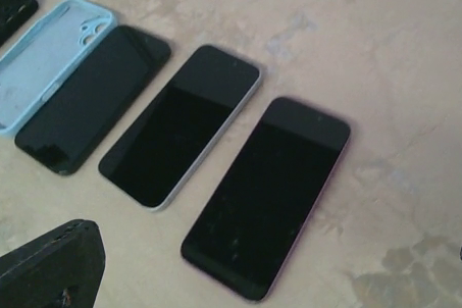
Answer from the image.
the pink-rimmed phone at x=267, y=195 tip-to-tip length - 14 cm
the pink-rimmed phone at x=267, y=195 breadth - 7 cm
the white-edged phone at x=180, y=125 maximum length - 14 cm
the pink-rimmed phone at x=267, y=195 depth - 29 cm
